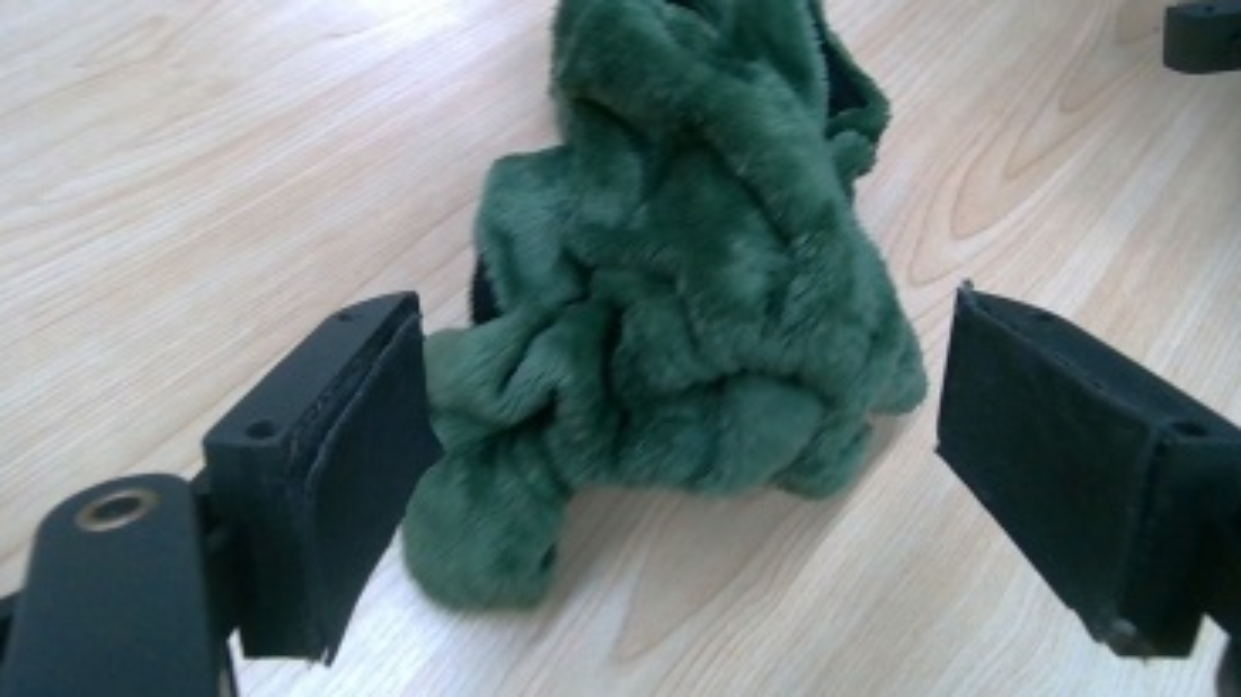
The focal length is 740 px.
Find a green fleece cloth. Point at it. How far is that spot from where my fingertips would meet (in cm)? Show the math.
Where the fingertips would meet: at (671, 343), depth ≈ 11.4 cm
Green fleece cloth: at (694, 350), depth ≈ 14.2 cm
Forward = object depth - fingertip depth = 14.2 - 11.4 = 2.8 cm
Right of the fingertips ≈ 0.7 cm
Down from the fingertips ≈ 0.3 cm
Distance = sqrt(forward^2 + right^2 + down^2) = sqrt(2.8^2 + 0.7^2 + 0.3^2) = 2.9 cm
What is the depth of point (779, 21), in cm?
15.9
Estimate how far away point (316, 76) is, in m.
0.274
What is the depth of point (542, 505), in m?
0.160
